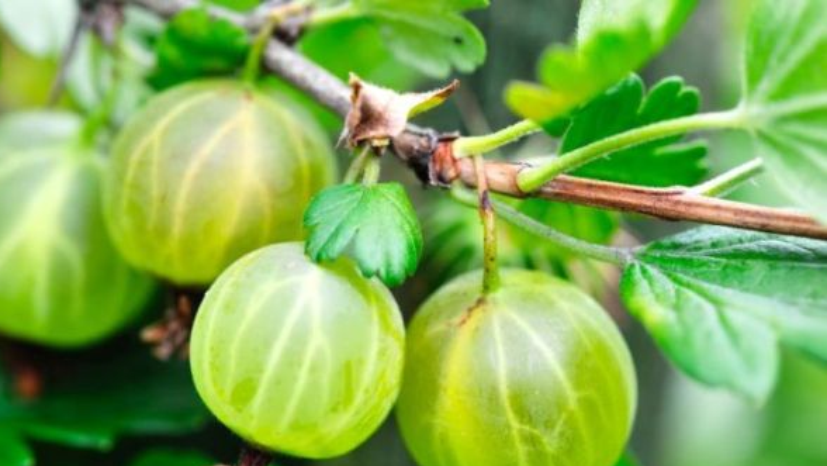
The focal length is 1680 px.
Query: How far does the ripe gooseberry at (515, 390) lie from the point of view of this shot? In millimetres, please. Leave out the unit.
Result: 125
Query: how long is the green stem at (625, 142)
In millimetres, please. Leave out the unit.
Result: 17
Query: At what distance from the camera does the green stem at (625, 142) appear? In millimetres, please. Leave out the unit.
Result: 120
